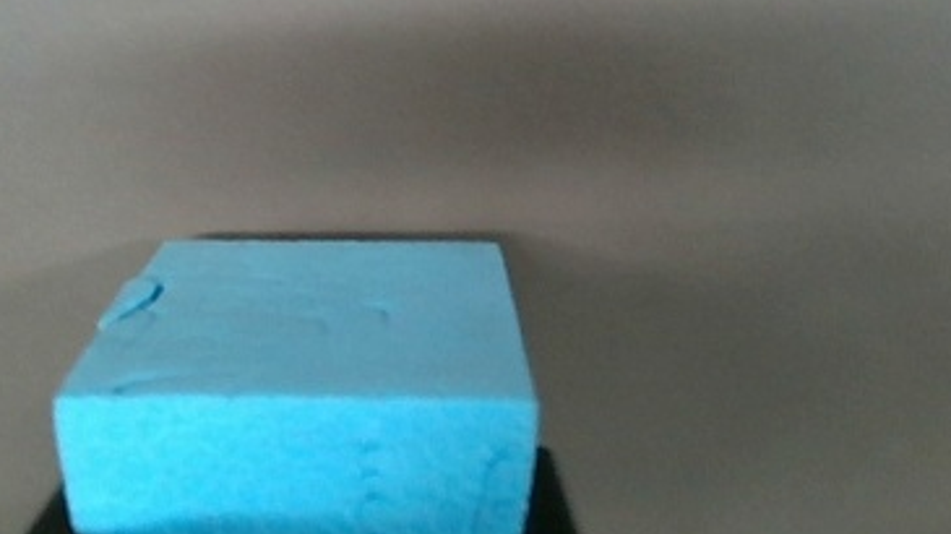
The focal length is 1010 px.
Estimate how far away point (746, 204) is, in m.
0.20
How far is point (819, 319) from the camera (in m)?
0.20
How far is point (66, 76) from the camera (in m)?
0.19
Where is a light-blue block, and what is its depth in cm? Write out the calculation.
Location: (295, 423)
Opposite edges: (66, 494), (527, 494)
Size in the image = 527 − 66 = 461 px
True size ≈ 5.7 cm
Distance from the camera = focal length × true size / size in the image = 1010 × 5.7 / 461 = 12.5 cm
